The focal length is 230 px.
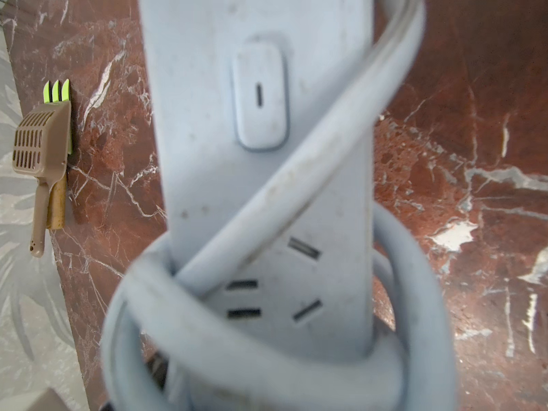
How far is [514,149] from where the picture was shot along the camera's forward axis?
0.122 m

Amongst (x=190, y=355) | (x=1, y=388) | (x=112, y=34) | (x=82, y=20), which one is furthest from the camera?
(x=1, y=388)

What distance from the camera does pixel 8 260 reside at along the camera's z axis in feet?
1.222

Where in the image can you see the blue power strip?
(263, 160)

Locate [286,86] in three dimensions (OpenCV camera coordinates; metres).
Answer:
(0.003, -0.023, 0.049)

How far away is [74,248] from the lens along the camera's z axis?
35.2 centimetres

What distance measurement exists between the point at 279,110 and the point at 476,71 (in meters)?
0.138

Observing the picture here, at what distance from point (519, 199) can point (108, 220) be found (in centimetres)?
38.8

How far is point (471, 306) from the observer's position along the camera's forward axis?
0.138 meters

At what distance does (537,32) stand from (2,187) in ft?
2.079

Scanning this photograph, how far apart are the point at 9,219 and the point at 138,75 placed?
1.193 feet

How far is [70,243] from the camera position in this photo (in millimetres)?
355

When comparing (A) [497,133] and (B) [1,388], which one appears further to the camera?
(B) [1,388]

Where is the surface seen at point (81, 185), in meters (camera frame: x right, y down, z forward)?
(-0.269, -0.026, 0.318)

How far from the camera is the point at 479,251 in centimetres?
13.3

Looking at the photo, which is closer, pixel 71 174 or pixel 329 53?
pixel 329 53

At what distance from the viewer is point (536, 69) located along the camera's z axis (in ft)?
0.376

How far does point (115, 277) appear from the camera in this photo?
12.21 inches
